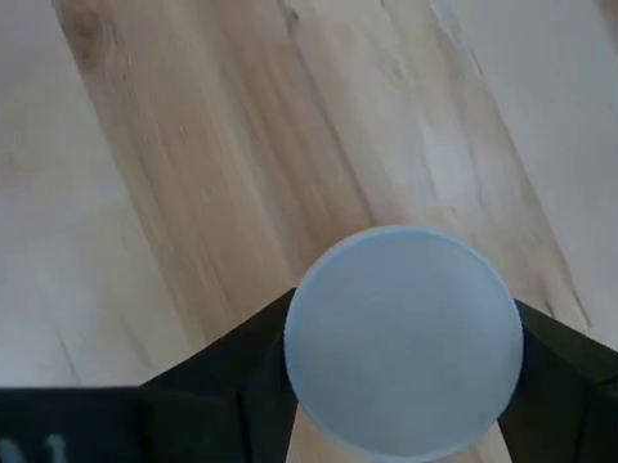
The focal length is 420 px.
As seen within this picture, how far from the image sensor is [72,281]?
149 millimetres

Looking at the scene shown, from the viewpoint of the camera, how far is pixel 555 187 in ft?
0.407

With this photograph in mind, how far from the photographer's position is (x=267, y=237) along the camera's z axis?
0.454 ft

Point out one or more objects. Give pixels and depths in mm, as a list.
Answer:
- white cap (402, 340): 72 mm

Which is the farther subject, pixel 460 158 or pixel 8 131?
pixel 8 131

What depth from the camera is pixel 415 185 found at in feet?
0.430

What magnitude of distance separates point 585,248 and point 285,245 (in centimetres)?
9.5

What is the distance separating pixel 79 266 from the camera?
148 millimetres

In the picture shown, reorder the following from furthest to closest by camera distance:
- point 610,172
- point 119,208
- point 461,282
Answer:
point 119,208, point 610,172, point 461,282

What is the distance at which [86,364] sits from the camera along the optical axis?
0.148 meters

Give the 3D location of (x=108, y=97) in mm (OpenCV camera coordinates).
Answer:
(-67, -45, 147)

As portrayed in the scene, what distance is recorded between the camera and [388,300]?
0.073 metres

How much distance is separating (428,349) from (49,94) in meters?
0.149

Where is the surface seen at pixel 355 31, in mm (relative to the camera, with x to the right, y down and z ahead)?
(15, -64, 134)

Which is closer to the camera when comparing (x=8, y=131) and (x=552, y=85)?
(x=552, y=85)

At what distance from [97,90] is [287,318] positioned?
11.6 cm

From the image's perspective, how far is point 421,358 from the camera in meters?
0.071

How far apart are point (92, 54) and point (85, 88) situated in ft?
0.038
